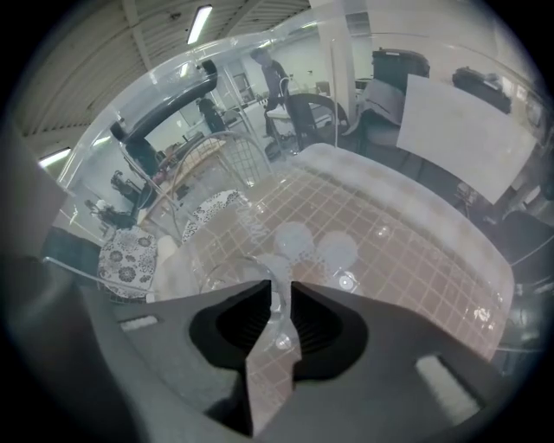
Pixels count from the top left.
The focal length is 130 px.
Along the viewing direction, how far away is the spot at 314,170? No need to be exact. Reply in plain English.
Judging by eye, the spot at 314,170 is 29 cm from the camera.
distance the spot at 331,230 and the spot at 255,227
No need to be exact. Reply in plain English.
Measured in 3D, the distance from the spot at 331,230 to the spot at 255,227 is 14 cm.
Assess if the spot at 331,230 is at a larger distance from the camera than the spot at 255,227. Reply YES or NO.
NO.
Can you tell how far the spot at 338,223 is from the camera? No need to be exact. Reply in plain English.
The depth of the spot at 338,223 is 21 cm.
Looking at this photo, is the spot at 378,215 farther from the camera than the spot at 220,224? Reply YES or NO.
NO.
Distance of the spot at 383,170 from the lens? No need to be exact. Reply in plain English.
Seen from the camera, the spot at 383,170 lies at a depth of 24 cm.
